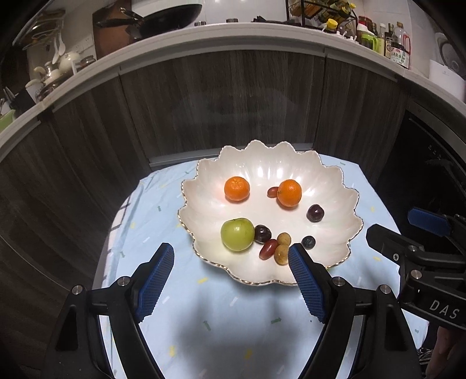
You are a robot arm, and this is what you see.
Query: How wide does the green apple-like fruit at pixel (236, 232) measure, in centimeters? Just the number.
Result: 4.6
Query: Which sits in front relative to the camera, the green apple-like fruit at pixel (236, 232) or the white scalloped bowl at pixel (264, 166)?
Result: green apple-like fruit
Query: What's the as-the-crow-flies distance from the green apple-like fruit at pixel (236, 232) to the white scalloped bowl at pixel (264, 166), in centimeters? Just the number.
Result: 17.1
